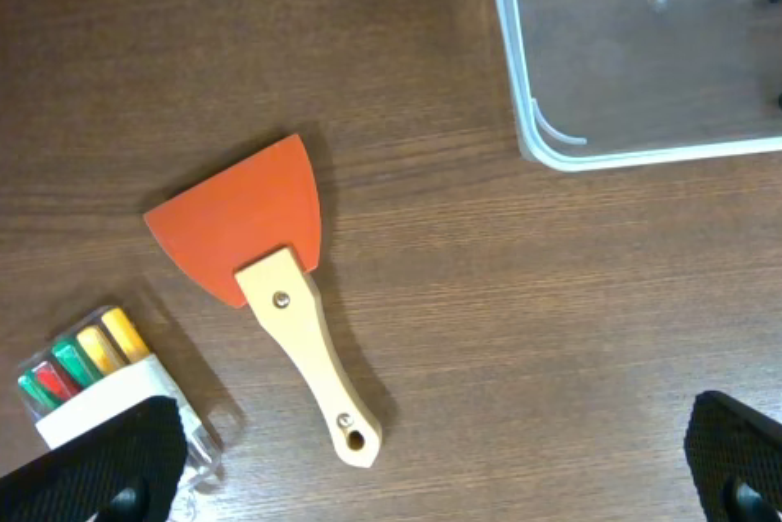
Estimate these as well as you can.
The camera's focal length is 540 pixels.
Question: If the image is split into two equal columns numbered 0 and 1 from the left, which holds the orange scraper, column 1 or column 0?
Answer: Column 0

Question: Which direction in the picture, right or left, would the orange scraper travel if it were pushed directly toward the gripper?
Answer: Right

